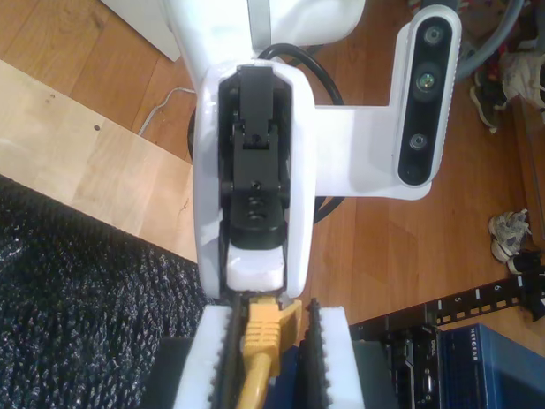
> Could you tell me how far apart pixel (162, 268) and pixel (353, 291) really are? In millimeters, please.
1480 mm
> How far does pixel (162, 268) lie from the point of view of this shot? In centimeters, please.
56.4 cm
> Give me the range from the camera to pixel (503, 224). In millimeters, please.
2752 mm
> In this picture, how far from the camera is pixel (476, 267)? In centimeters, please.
257.0 cm
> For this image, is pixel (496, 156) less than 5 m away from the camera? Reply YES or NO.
YES
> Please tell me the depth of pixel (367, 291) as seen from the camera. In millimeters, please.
2010 mm
